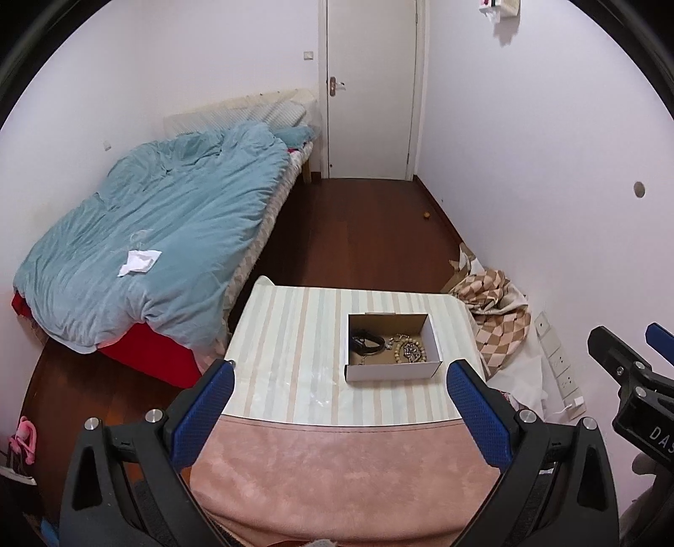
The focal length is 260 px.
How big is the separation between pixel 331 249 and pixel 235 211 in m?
0.848

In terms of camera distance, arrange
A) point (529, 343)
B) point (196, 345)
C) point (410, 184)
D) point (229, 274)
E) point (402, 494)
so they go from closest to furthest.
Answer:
point (402, 494) < point (196, 345) < point (229, 274) < point (529, 343) < point (410, 184)

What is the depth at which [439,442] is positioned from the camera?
0.385m

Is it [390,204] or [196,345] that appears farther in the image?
[390,204]

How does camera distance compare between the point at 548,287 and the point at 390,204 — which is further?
the point at 390,204

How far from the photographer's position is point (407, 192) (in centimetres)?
223.3

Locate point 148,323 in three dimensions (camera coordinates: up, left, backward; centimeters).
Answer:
(-8.5, 43.0, -46.6)

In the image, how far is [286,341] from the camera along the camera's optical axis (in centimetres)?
55.5

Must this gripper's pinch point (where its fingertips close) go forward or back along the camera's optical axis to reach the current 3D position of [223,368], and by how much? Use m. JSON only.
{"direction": "back", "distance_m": 0.031}

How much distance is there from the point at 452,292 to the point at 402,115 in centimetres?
188.4

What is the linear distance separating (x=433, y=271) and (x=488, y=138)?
0.839 metres

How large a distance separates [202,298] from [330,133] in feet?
7.124

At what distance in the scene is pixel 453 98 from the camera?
1.313 metres

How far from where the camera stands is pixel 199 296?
522 millimetres

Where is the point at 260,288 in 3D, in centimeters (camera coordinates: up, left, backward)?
(-0.9, 21.2, -67.4)

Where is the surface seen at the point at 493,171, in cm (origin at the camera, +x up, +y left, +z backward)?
(58.8, -79.4, -106.4)

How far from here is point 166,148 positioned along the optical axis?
151.6cm

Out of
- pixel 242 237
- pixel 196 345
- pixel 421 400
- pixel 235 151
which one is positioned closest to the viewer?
pixel 421 400

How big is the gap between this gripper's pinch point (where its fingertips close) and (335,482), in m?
0.362

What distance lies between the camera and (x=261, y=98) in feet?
5.824

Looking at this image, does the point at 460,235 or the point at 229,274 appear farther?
the point at 460,235

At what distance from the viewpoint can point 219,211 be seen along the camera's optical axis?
736 millimetres

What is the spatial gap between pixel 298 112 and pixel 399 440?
91.18 inches

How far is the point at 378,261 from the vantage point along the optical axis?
4.889 ft

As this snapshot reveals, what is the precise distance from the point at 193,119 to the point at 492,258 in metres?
2.712

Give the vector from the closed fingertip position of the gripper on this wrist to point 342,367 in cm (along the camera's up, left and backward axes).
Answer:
(-13.2, -0.7, -38.1)

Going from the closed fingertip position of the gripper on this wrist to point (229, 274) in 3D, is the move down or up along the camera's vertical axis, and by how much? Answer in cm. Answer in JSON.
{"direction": "up", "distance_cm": 6.3}
